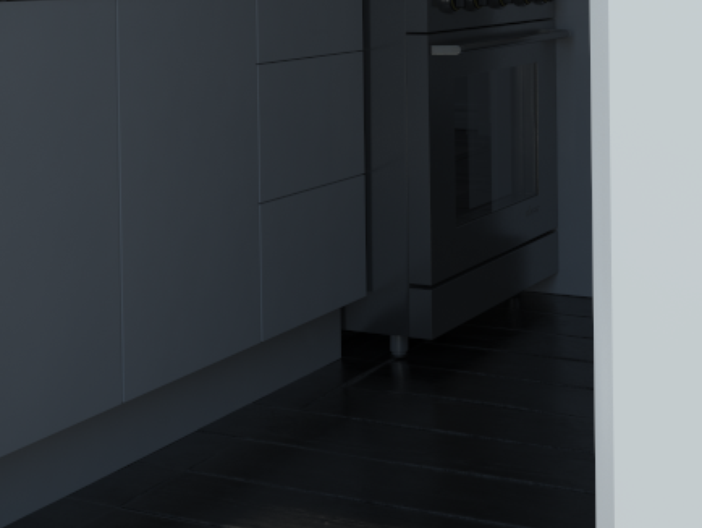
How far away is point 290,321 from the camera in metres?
2.91

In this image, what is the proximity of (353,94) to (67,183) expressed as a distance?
88 cm

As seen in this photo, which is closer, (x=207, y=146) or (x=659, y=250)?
(x=659, y=250)

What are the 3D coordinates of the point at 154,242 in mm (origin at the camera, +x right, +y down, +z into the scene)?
(-332, -42, 2515)

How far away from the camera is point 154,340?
8.35 ft

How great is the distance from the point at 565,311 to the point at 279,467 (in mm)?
1174

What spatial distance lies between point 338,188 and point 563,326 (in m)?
0.72

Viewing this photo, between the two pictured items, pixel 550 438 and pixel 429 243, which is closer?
pixel 550 438

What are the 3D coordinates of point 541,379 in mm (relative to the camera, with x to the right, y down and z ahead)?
(392, 234, 3007)

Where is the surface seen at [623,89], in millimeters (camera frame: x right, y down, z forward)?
(85, -53, 440)

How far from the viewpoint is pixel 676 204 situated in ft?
1.44

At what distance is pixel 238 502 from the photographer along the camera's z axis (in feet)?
8.01

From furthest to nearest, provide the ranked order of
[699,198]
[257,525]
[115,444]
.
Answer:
[115,444], [257,525], [699,198]

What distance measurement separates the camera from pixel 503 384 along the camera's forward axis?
2.99 m

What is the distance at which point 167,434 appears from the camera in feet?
8.93

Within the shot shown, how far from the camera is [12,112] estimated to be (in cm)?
219

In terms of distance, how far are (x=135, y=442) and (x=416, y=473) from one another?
500mm

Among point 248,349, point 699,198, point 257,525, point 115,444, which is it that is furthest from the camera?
point 248,349

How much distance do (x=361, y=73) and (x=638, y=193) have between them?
2.64m

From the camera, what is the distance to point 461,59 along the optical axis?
3.13 metres

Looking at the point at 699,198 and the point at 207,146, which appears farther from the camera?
the point at 207,146

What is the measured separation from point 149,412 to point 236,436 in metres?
0.18

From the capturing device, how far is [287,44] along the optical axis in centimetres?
280
